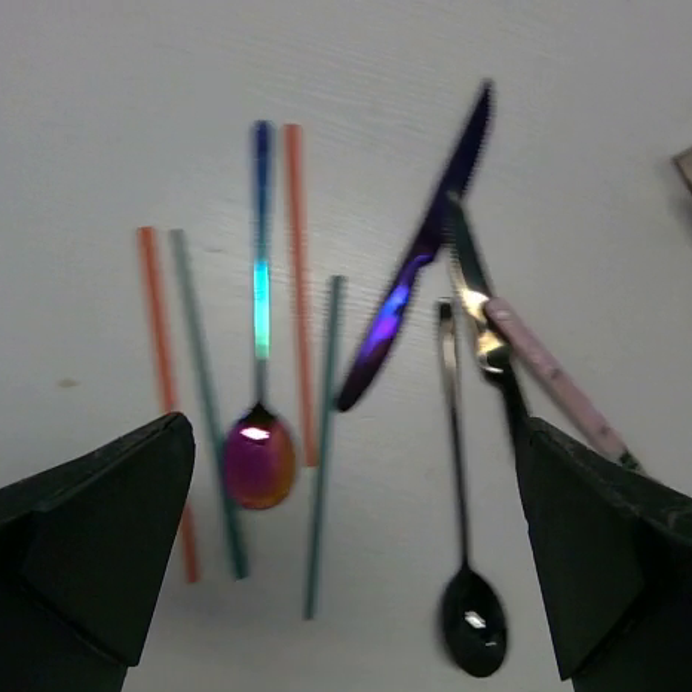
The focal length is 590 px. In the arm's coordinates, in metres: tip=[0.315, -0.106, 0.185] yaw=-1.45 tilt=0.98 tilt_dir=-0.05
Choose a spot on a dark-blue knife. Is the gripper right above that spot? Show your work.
Dark-blue knife: at (412, 275)
Where the gripper would land: (288, 415)
Error right in the image ~ 0.068 m
Error up in the image ~ 0.078 m
Image right, in the arm's axes = (cos(yaw), sin(yaw)) = (cos(-1.45), sin(-1.45)) = (0.121, -0.993)
Image up, in the arm's axes = (-sin(yaw), cos(yaw)) = (0.993, 0.121)
Move = error right * image right + error up * image up = 0.068 * (0.121, -0.993) + 0.078 * (0.993, 0.121) = (0.086, -0.058) m
New position = tip + move = (0.315, -0.106) + (0.086, -0.058) = (0.401, -0.164) m
Distance to move = sqrt(0.086**2 + (-0.058)**2) = 0.104 m
Lined up (within 0.02 m)? 0.104 >= 0.02, so no
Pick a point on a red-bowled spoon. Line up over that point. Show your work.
Red-bowled spoon: at (260, 453)
Where the gripper would land: (288, 415)
Error right in the image ~ -0.016 m
Error up in the image ~ -0.019 m
Image right, in the arm's axes = (cos(yaw), sin(yaw)) = (cos(-1.45), sin(-1.45)) = (0.121, -0.993)
Image up, in the arm's axes = (-sin(yaw), cos(yaw)) = (0.993, 0.121)
Move = error right * image right + error up * image up = -0.016 * (0.121, -0.993) + (-0.019) * (0.993, 0.121) = (-0.021, 0.014) m
New position = tip + move = (0.315, -0.106) + (-0.021, 0.014) = (0.294, -0.092) m
Distance to move = sqrt((-0.021)**2 + 0.014**2) = 0.025 m
Lined up to begin with (within 0.02 m)? 0.025 >= 0.02, so no
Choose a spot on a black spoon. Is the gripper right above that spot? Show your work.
Black spoon: at (465, 572)
Where the gripper would land: (288, 415)
Error right in the image ~ 0.101 m
Error up in the image ~ -0.091 m
Image right, in the arm's axes = (cos(yaw), sin(yaw)) = (cos(-1.45), sin(-1.45)) = (0.121, -0.993)
Image up, in the arm's axes = (-sin(yaw), cos(yaw)) = (0.993, 0.121)
Move = error right * image right + error up * image up = 0.101 * (0.121, -0.993) + (-0.091) * (0.993, 0.121) = (-0.078, -0.111) m
New position = tip + move = (0.315, -0.106) + (-0.078, -0.111) = (0.237, -0.217) m
Distance to move = sqrt((-0.078)**2 + (-0.111)**2) = 0.136 m
Lined up (within 0.02 m)? 0.136 >= 0.02, so no
